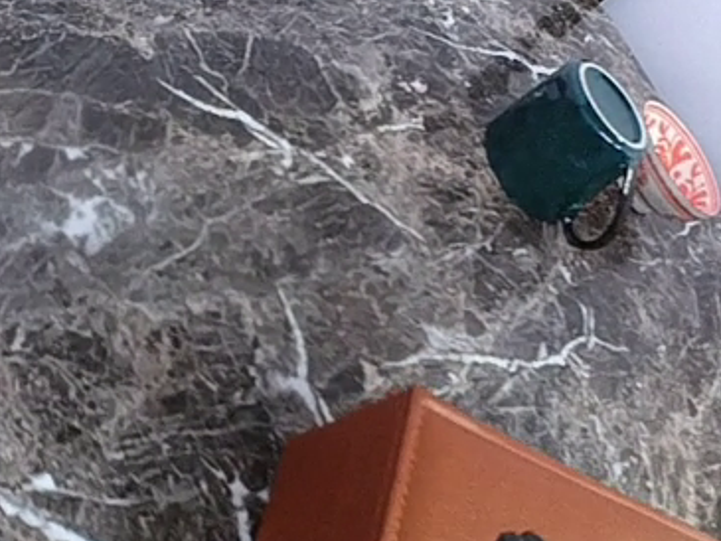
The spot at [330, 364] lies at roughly 31.5 cm from the camera.
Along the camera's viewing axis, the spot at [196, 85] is 33.7 cm out.
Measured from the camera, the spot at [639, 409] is 45.1 cm away.
